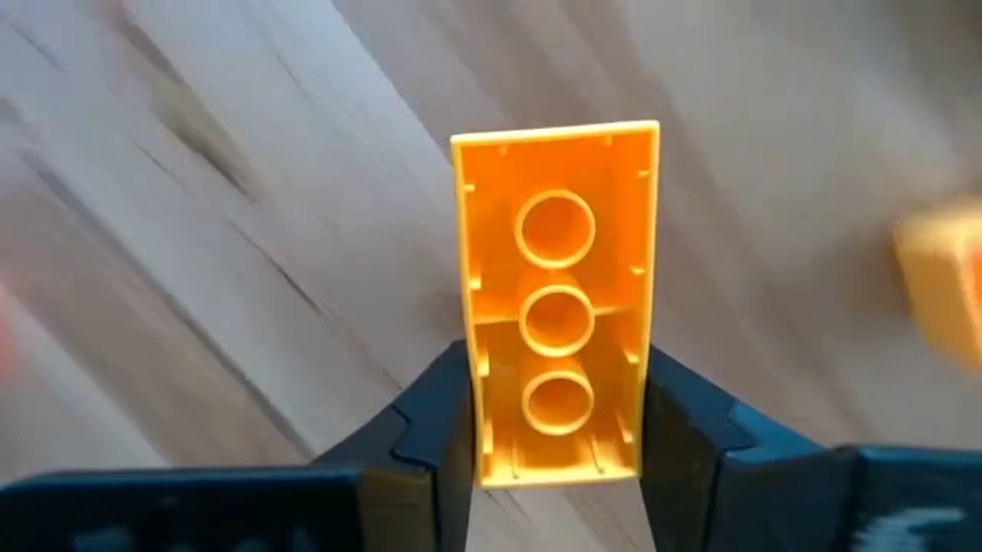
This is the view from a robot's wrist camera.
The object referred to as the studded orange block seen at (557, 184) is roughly six centimetres long.
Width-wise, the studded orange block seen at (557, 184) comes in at three centimetres.
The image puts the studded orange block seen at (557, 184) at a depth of eight centimetres.
